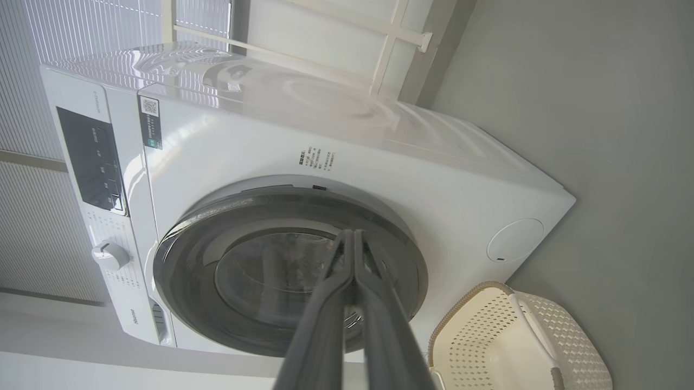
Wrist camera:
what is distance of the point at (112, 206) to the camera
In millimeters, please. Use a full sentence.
The point at (112, 206) appears at a camera distance of 386 mm.
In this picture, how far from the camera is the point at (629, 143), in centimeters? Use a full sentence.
The distance from the camera to the point at (629, 143) is 37.5 cm.
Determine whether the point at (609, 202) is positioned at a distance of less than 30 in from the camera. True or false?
True
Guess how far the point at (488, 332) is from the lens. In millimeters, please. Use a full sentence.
Relative to the camera, the point at (488, 332) sits at a depth of 533 mm.
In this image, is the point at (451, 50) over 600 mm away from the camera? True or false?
True
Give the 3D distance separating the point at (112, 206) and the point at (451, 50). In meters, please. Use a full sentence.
Between the point at (112, 206) and the point at (451, 50), the distance is 1.014 m.
